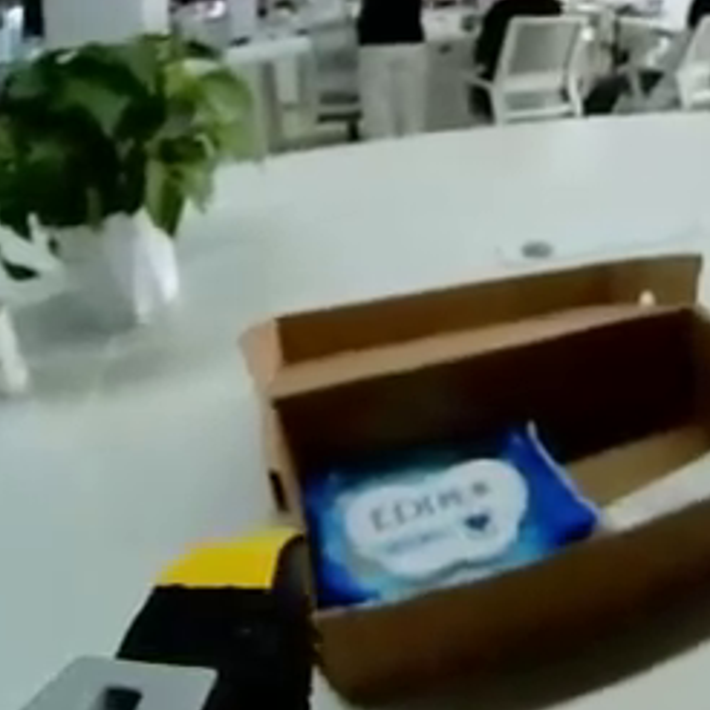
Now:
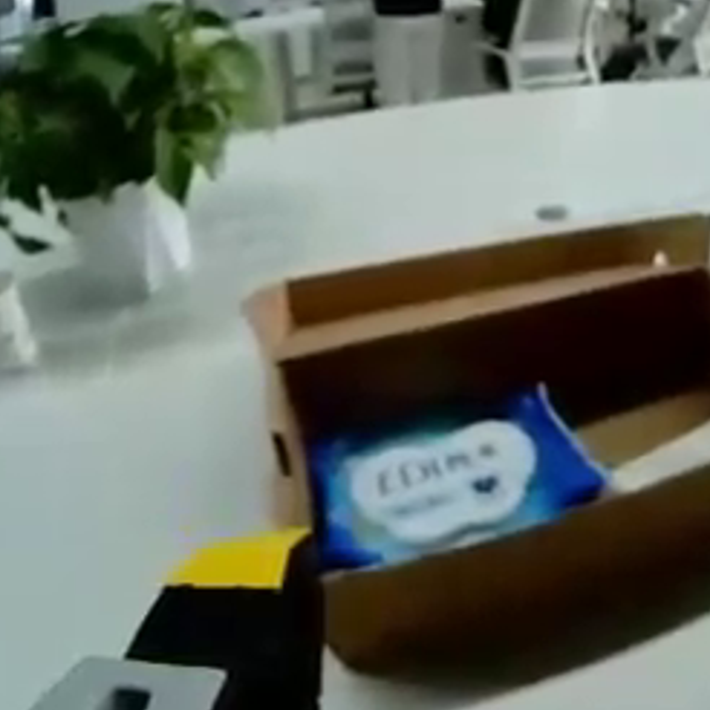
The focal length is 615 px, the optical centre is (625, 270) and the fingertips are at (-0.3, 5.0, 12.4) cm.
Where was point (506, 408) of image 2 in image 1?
[497, 446]
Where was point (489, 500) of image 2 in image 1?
[481, 537]
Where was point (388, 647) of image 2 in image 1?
[383, 681]
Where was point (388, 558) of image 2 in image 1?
[384, 595]
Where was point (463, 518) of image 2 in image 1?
[456, 554]
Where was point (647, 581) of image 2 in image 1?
[639, 615]
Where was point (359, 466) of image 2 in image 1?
[353, 501]
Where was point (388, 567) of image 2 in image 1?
[384, 603]
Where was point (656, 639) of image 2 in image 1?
[648, 671]
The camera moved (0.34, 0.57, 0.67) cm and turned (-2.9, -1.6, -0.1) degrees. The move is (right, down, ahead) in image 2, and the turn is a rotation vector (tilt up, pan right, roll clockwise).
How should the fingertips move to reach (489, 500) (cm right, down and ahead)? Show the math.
In image 1: (481, 537)
Lens distortion: too large to triangulate
Depth by eye ≈ 31.1 cm
Right of the camera ≈ -7.4 cm
Down from the camera ≈ 12.5 cm
Offset = (right, down, depth) − fingertips = (-7.4, 12.5, 31.1) − (-0.3, 5.0, 12.4) = (-7.1, 7.5, 18.7) cm
If I closed now, would that point be between the fingertips? no
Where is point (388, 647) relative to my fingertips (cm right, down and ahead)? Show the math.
In image 1: (383, 681)
Lens distortion: too large to triangulate
Depth by eye ≈ 23.7 cm
Right of the camera ≈ -11.4 cm
Down from the camera ≈ 18.0 cm
Offset = (right, down, depth) − fingertips = (-11.4, 18.0, 23.7) − (-0.3, 5.0, 12.4) = (-11.1, 13.0, 11.3) cm
If I closed now, would that point be between the fingertips? no
